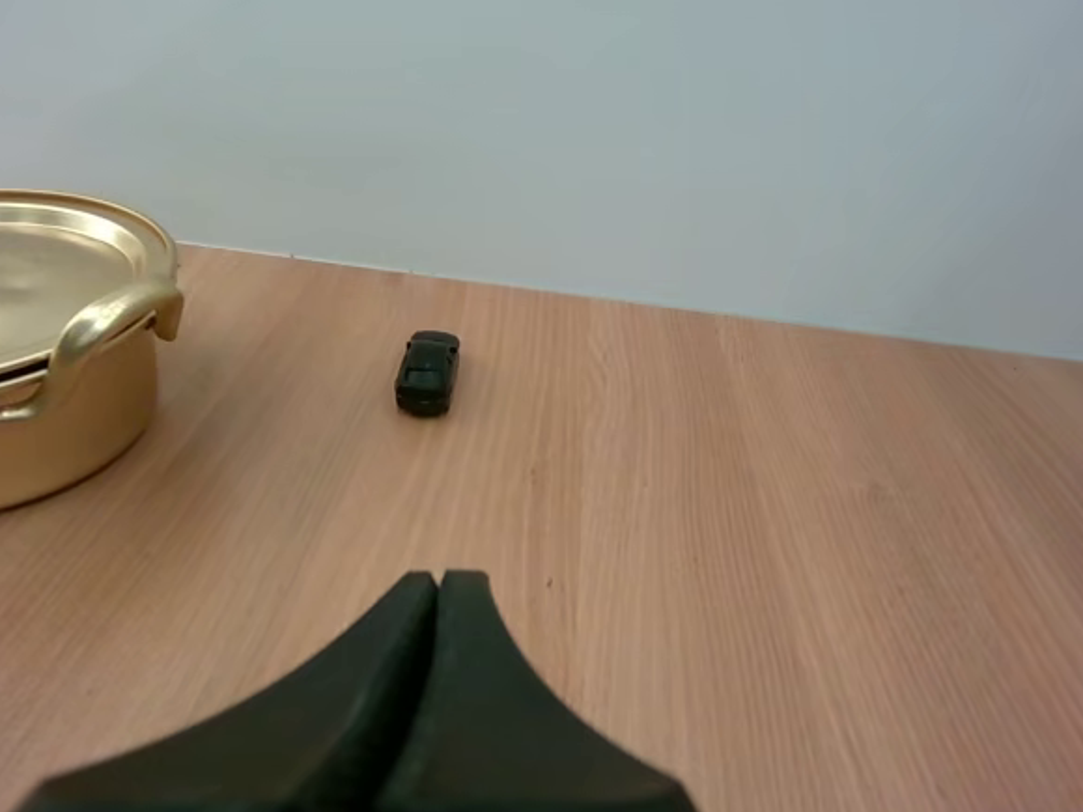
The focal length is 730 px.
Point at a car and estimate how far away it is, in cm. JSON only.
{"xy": [424, 370], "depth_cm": 35.8}
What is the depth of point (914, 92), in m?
0.400
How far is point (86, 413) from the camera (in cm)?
28.0
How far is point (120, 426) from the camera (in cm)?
30.3
